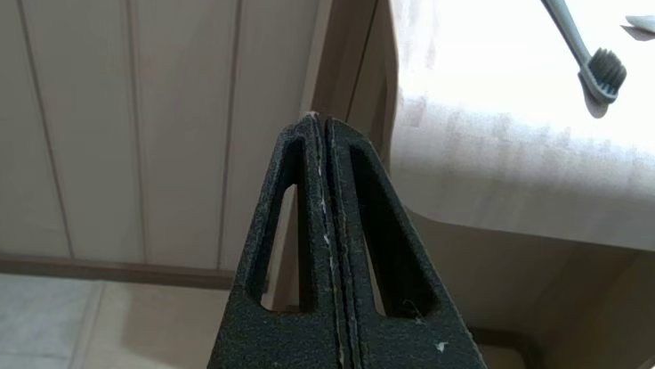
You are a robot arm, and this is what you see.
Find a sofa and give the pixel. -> Not visible.
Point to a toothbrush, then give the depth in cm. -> [559, 6], 32 centimeters
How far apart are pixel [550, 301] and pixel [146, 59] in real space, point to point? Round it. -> 80 centimeters.
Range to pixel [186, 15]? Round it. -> 65 centimeters.
